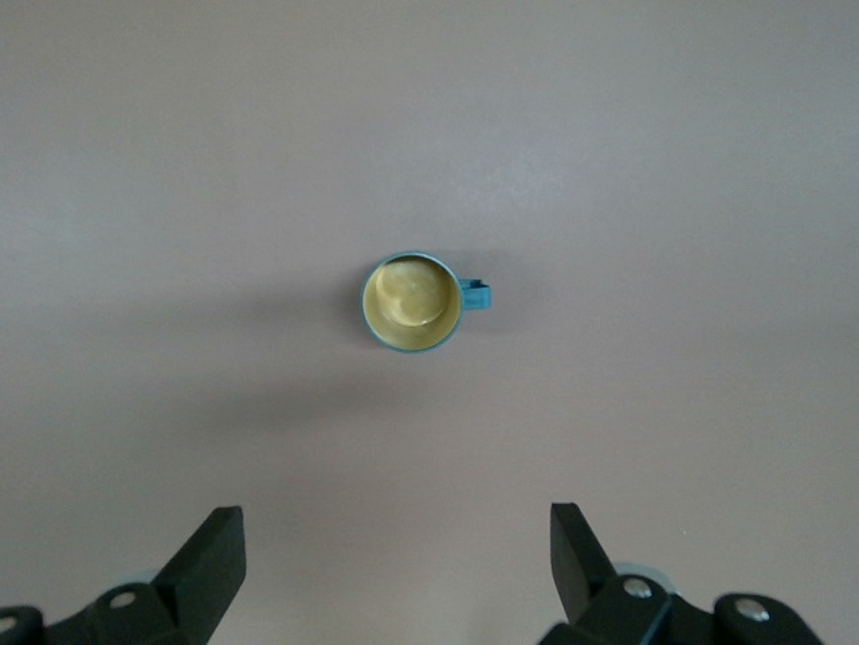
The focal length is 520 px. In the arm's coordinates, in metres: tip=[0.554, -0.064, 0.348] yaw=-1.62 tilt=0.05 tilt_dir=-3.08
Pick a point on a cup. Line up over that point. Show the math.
Cup: at (416, 298)
Going straight down, the gripper lands at: (415, 325)
Gap right in the image ≈ 0.002 m
Gap up in the image ≈ 0.025 m
Image right, in the arm's axes = (cos(yaw), sin(yaw)) = (cos(-1.62), sin(-1.62)) = (-0.049, -0.999)
Image up, in the arm's axes = (-sin(yaw), cos(yaw)) = (0.999, -0.049)
Move = gap right × image right + gap up × image up = 0.002 × (-0.049, -0.999) + 0.025 × (0.999, -0.049) = (0.025, -0.003) m
Target = tip + move = (0.554, -0.064) + (0.025, -0.003) = (0.579, -0.067) m
Length of the move = √(0.025² + (-0.003)²) = 0.025 m
Lined up before the move (within 0.02 m)? 0.025 ≥ 0.02, so no
